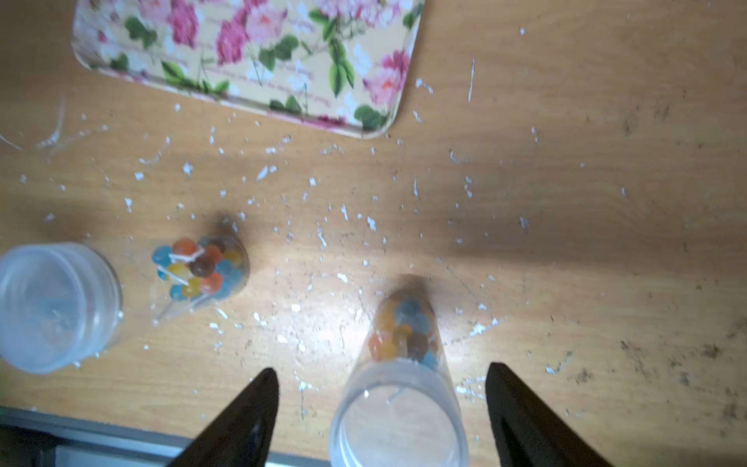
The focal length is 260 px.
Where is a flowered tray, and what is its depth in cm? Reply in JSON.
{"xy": [309, 62], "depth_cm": 21.9}
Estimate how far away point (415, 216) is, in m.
0.214
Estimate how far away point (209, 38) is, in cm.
22.8
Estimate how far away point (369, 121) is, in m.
0.214
